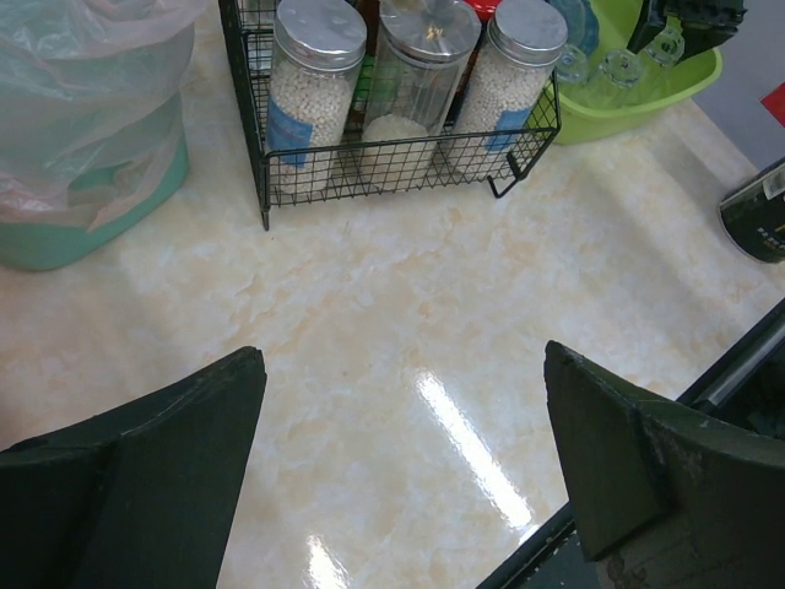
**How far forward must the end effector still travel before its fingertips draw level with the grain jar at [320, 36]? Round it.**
0.23 m ahead.

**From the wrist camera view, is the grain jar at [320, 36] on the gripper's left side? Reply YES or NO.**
YES

